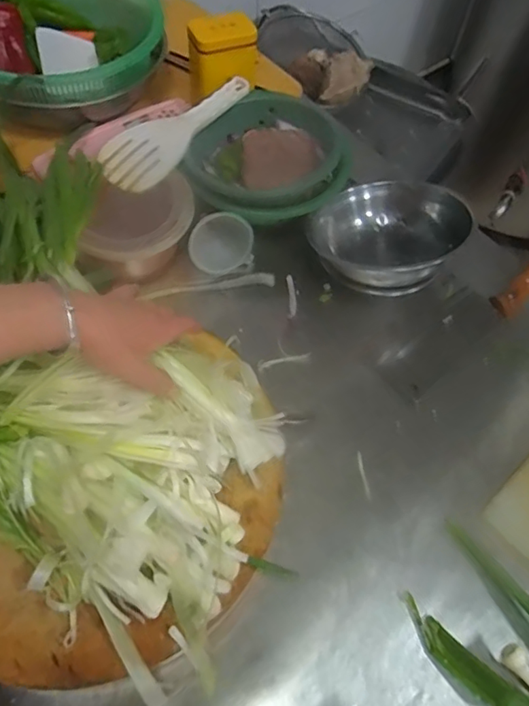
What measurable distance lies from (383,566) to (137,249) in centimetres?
44.4

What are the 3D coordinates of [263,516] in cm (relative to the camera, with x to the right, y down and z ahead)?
(-0.1, 15.3, 50.7)

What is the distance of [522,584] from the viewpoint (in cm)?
53.6

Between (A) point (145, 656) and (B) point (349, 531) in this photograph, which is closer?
(A) point (145, 656)

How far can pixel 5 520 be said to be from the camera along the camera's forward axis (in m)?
0.475

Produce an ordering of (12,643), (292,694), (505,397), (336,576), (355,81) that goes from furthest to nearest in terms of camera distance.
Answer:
1. (355,81)
2. (505,397)
3. (336,576)
4. (292,694)
5. (12,643)

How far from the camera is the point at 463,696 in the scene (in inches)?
19.41

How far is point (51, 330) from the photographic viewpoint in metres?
0.381

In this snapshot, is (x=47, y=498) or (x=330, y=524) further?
(x=330, y=524)

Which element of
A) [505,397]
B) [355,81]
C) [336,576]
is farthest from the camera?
[355,81]

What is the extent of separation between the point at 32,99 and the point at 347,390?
55.3cm

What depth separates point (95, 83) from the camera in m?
0.760

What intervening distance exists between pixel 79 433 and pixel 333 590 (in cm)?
28.9

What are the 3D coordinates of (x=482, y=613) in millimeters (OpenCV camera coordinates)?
(214, 256, 532)

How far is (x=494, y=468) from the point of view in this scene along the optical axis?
60.5 cm

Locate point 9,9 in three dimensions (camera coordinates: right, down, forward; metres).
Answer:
(-0.357, -0.481, 0.759)

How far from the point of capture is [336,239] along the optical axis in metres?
0.722

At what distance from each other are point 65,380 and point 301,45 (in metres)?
1.071

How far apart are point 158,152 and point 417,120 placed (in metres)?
0.724

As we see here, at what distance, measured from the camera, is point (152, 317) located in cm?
47.1

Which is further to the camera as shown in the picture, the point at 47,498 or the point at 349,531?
the point at 349,531

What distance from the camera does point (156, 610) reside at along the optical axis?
1.410 ft

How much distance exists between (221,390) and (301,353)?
0.706 feet
